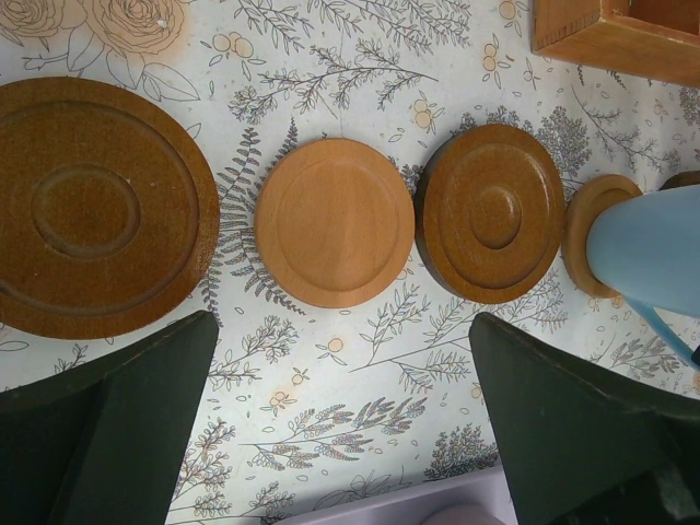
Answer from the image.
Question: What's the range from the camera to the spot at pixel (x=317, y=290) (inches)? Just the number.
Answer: 8.8

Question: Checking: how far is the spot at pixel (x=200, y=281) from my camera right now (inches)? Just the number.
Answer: 8.2

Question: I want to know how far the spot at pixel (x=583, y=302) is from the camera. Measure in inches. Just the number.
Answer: 12.2

